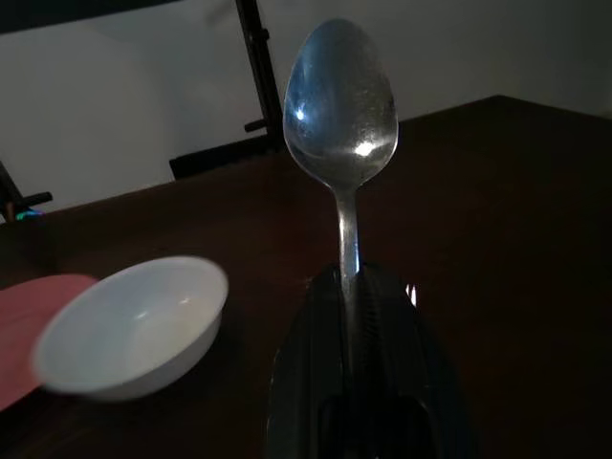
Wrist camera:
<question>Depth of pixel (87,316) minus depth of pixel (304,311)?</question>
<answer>25.5 centimeters</answer>
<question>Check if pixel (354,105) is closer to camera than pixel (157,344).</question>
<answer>yes</answer>
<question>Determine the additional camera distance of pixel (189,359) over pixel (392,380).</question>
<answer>21.1 centimeters</answer>
